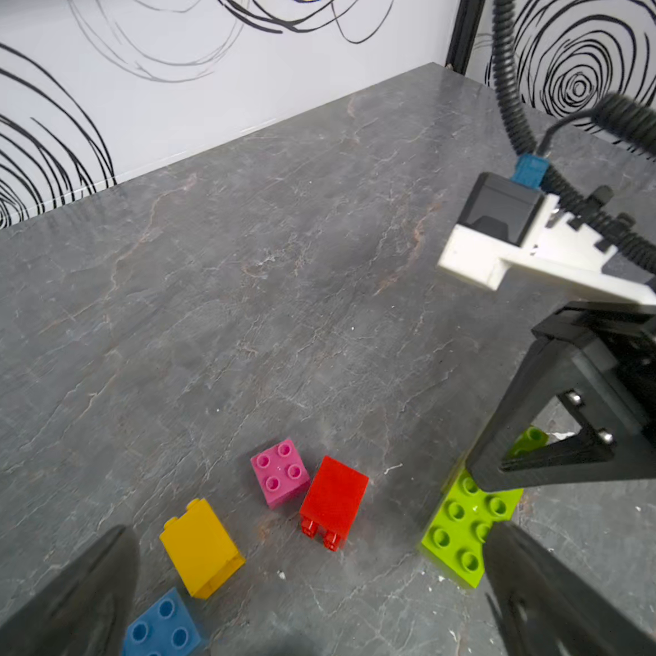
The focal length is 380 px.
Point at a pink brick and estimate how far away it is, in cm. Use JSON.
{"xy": [279, 472], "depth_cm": 25.9}
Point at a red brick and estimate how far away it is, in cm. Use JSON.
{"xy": [335, 501], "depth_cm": 23.6}
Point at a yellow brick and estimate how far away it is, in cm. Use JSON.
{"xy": [201, 547], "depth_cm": 22.2}
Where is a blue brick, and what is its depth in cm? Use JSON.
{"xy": [161, 636], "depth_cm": 20.8}
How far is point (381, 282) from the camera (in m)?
0.38
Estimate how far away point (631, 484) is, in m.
0.27
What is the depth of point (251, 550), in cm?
25.0
